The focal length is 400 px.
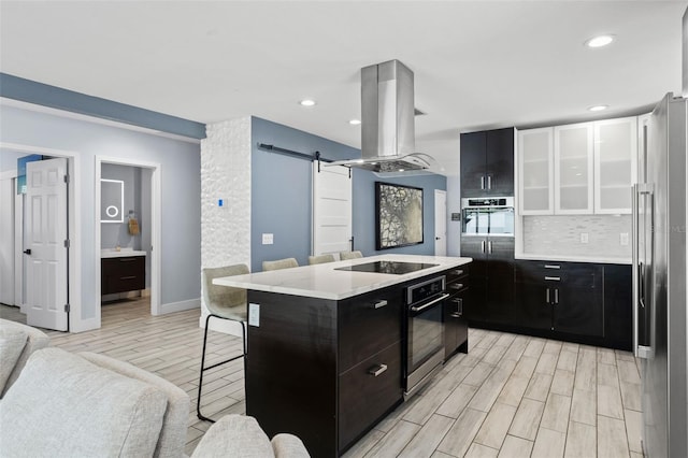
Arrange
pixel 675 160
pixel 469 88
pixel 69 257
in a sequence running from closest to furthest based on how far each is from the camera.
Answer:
pixel 675 160 < pixel 469 88 < pixel 69 257

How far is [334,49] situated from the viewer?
108 inches

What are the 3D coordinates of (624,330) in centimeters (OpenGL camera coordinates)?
(286, -104, -405)

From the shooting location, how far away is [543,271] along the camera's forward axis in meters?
4.44

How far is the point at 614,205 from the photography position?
4.30 m

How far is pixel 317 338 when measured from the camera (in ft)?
6.80

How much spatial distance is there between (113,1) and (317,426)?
2528 millimetres

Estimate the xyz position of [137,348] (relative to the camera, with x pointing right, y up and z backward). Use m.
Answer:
(-2.13, -1.23, -4.09)

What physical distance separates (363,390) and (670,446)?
1348 mm

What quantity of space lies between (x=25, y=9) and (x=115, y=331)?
3.65 m

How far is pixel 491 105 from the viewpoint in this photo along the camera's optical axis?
13.3 feet

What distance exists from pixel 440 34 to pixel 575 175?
9.41 feet

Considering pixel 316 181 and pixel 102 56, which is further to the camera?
pixel 316 181

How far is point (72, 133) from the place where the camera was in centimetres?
471

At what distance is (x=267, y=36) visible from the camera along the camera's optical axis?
255 centimetres

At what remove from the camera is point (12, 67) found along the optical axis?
305 cm

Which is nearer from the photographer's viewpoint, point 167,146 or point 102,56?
point 102,56

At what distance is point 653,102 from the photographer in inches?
155

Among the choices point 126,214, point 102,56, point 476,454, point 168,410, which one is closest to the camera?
point 168,410

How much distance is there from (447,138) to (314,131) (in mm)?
1919

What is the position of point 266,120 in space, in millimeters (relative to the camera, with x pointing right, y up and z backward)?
(-911, 1263, -4637)

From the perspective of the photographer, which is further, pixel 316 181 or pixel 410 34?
pixel 316 181

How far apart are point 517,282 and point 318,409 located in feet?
10.9
